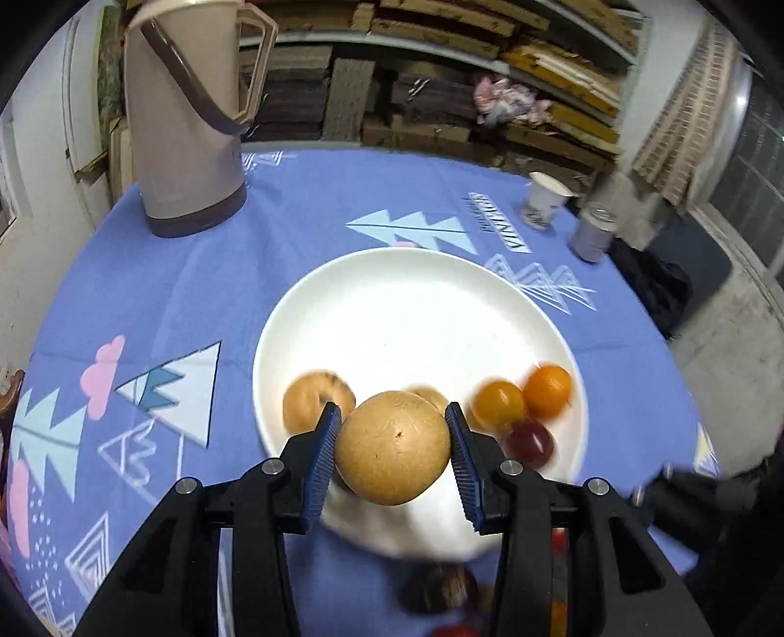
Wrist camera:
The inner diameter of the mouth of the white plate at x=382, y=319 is 24.6 cm.
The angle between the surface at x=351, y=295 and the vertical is 61°.
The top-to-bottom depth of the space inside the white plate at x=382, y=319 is 3.1 cm.
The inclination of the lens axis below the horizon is 49°.
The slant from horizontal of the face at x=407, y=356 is 2°.
